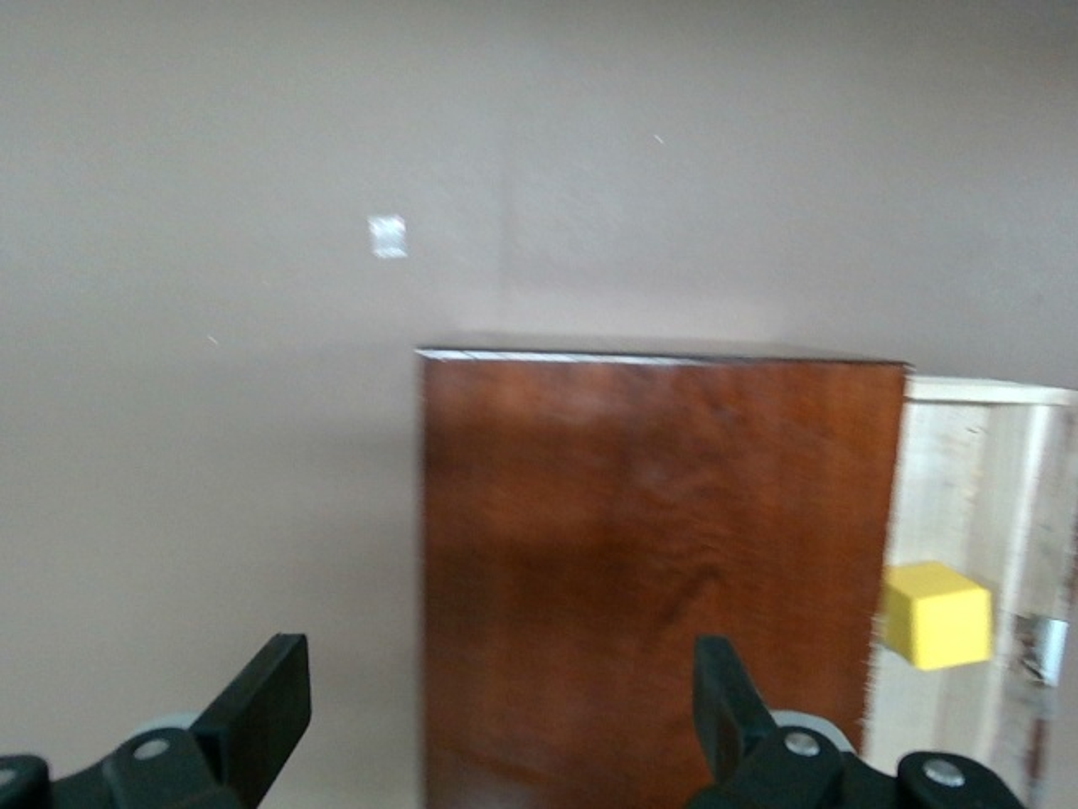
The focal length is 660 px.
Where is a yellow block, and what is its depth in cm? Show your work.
Pixel: (937, 614)
Opposite edges: (935, 561), (940, 667)
Size in the image = √((940 - 935)² + (667 - 561)²) = 106 px
True size ≈ 7.0 cm
Depth = focal length · true size / size in the image = 660 · 7.0 / 106 = 43.6 cm
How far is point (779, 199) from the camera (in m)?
0.530
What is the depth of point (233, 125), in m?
0.505
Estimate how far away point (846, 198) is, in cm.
53.2
